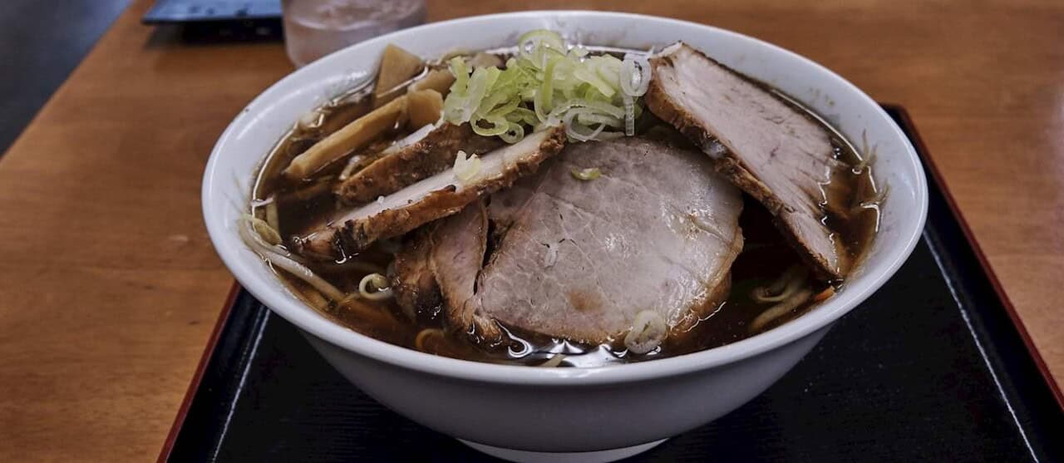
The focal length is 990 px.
distance from camera to the sliced chashu pork seen at (593,245)? [cm] Answer in a sentence. From where the picture was taken, the sliced chashu pork seen at (593,245) is about 31.5 cm away.
Range to the surface at (156,305)? [cm] Answer in a sentence. The distance from the camera to the surface at (156,305) is 40.2 cm.
How far away does the bowl rim seen at (525,371) sit from the point where this was shot? [cm] Answer in a sentence. The range from the camera to the bowl rim seen at (525,371) is 25.5 cm.
